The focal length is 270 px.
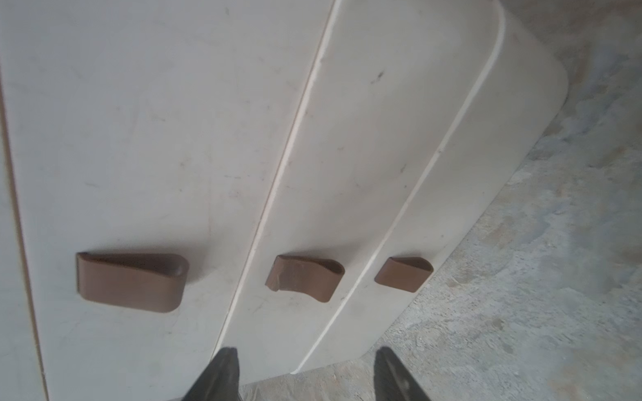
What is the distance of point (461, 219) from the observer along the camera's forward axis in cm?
18.9

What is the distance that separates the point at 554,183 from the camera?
0.164 m

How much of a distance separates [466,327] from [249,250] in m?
0.165

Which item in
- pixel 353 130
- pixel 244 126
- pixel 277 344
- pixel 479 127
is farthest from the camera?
pixel 277 344

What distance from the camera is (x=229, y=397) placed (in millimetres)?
75

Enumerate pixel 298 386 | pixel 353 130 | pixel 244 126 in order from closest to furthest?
pixel 244 126, pixel 353 130, pixel 298 386

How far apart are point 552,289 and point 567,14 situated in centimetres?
14.5

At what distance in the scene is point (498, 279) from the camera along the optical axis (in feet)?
0.605

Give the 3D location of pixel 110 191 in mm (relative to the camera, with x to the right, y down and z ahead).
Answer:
(-66, -3, 82)

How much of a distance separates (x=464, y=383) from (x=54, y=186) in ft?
0.808

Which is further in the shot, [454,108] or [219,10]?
[454,108]

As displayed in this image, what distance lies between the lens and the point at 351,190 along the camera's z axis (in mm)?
128

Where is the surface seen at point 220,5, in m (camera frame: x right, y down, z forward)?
(-0.024, -0.043, 0.064)

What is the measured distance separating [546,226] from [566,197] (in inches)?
0.69

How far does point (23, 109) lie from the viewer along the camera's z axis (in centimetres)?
6.2

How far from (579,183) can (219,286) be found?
0.638 feet

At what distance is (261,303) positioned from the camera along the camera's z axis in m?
0.154

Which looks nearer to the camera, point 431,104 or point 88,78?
point 88,78

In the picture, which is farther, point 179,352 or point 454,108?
point 179,352

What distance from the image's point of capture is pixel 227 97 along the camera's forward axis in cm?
7.9

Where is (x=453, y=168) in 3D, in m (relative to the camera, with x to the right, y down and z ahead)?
(0.071, -0.016, 0.153)

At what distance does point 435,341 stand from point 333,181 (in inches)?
6.54

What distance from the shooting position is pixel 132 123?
7.4 cm
